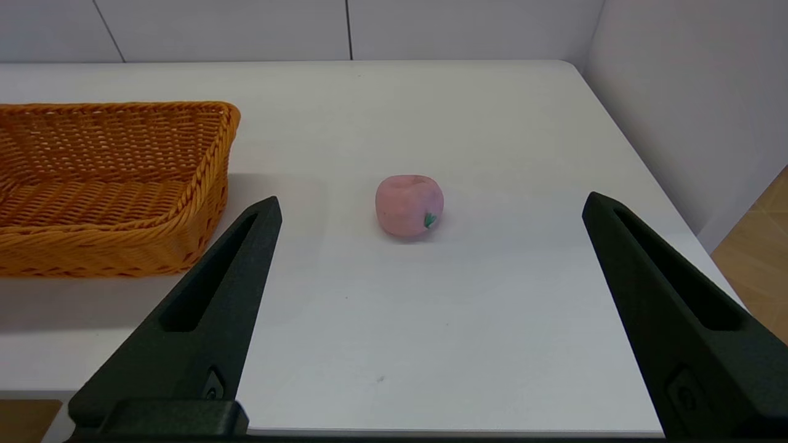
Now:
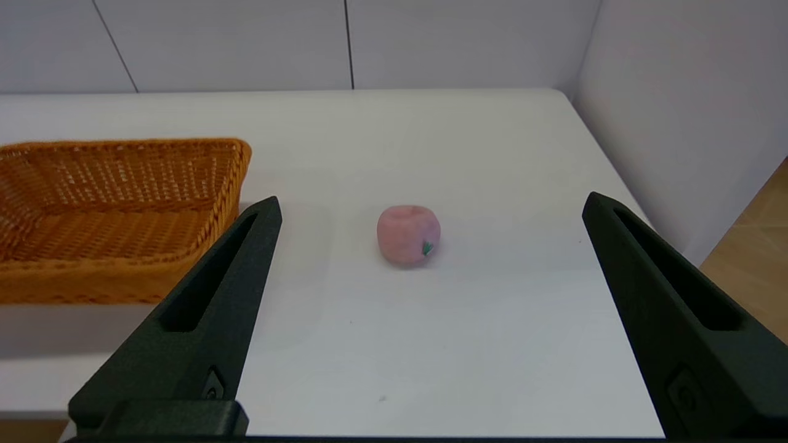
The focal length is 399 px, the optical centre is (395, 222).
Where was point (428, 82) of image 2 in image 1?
[431, 53]
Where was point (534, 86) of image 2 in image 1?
[542, 58]
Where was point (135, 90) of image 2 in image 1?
[122, 60]
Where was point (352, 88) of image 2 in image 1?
[350, 59]
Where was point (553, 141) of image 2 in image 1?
[562, 113]
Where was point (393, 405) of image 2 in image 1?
[391, 385]
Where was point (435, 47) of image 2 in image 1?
[438, 15]
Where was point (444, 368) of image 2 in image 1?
[446, 347]
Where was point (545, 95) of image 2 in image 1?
[553, 67]
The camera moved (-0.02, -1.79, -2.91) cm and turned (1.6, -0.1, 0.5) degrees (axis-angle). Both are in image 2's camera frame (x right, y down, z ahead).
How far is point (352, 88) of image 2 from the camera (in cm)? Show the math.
Same point in image 1: (350, 59)
Lens distortion: small
Without the rotation = (350, 59) rotated by (-1.6, 0.1, -0.5) degrees = (350, 72)
Disparity in y = 72 - 88 = -16 px
Pixels from centre = 72 - 222 = -150 px
Depth = (focal length * move down - pixels from centre * move ahead) / disparity = (399 * (-1.79) - (-150) * (-2.91)) / (-16) = (-714.21 - 436.5) / (-16) = -1150.71 / (-16) = 71.9 cm
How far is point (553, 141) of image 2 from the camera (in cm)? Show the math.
Same point in image 1: (562, 113)
Lens distortion: small
Without the rotation = (562, 113) rotated by (-1.6, 0.1, -0.5) degrees = (561, 123)
Disparity in y = 123 - 141 = -18 px
Pixels from centre = 123 - 222 = -99 px
Depth = (focal length * move down - pixels from centre * move ahead) / disparity = (399 * (-1.79) - (-99) * (-2.91)) / (-18) = (-714.21 - 288.09) / (-18) = -1002.3 / (-18) = 55.7 cm
